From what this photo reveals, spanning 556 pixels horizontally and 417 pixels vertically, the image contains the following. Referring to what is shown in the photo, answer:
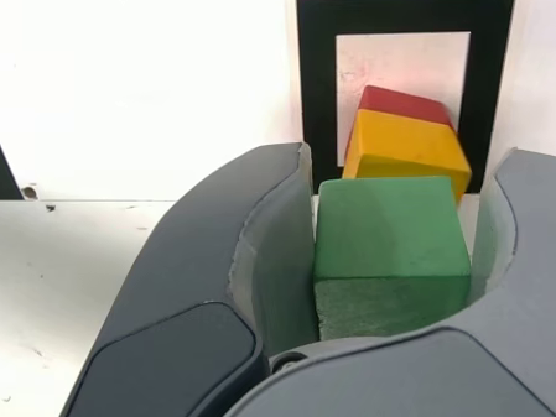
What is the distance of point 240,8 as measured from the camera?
0.220 metres

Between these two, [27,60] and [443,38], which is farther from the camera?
[27,60]

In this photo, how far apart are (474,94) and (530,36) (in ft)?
0.116

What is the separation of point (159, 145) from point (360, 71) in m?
0.115

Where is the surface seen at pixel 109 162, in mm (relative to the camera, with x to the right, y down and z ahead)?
(-94, -26, 276)

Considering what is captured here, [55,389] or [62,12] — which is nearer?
[62,12]

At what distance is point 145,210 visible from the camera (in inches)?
11.50

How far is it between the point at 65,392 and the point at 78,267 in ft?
0.472

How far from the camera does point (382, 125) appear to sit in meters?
0.191

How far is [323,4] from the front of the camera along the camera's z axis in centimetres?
21.5

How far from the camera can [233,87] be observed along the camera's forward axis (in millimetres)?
242

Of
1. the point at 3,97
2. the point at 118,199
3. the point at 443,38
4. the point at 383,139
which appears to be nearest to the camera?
the point at 383,139

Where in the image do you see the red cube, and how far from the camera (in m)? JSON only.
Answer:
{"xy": [405, 105], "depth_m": 0.221}

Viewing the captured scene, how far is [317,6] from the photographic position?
21.6cm

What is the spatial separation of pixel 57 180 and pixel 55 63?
0.071m

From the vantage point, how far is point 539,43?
0.213m

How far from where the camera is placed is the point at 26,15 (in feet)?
0.767

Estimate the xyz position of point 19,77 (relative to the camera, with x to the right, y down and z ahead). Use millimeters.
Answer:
(-132, -67, 253)
